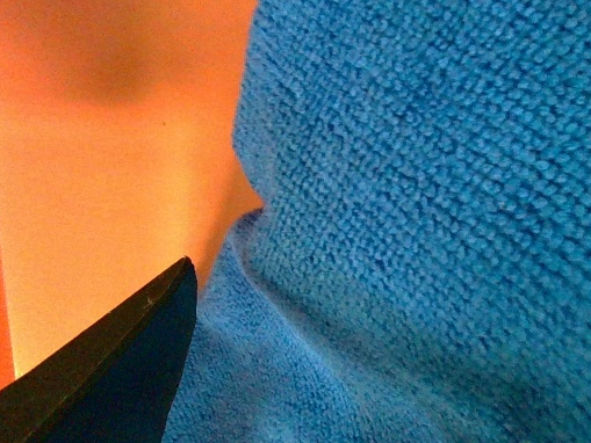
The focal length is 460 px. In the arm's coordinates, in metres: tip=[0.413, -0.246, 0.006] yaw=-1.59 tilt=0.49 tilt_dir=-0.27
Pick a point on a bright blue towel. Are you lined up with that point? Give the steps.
Bright blue towel: pixel (470, 165)
Going straight down, the gripper lands at: (379, 273)
Gap right in the picture ≈ 0.007 m
Gap up in the picture ≈ 0.025 m
Picture right, in the arm's axes = (cos(yaw), sin(yaw)) = (cos(-1.59), sin(-1.59)) = (-0.019, -1.000)
Picture up, in the arm's axes = (-sin(yaw), cos(yaw)) = (1.000, -0.019)
Move = gap right × picture right + gap up × picture up = 0.007 × (-0.019, -1.000) + 0.025 × (1.000, -0.019) = (0.025, -0.007) m
Goal = tip + move = (0.413, -0.246) + (0.025, -0.007) = (0.438, -0.253) m
Length of the move = √(0.025² + (-0.007)²) = 0.026 m
Lined up (within 0.02 m)? 0.026 ≥ 0.02, so no
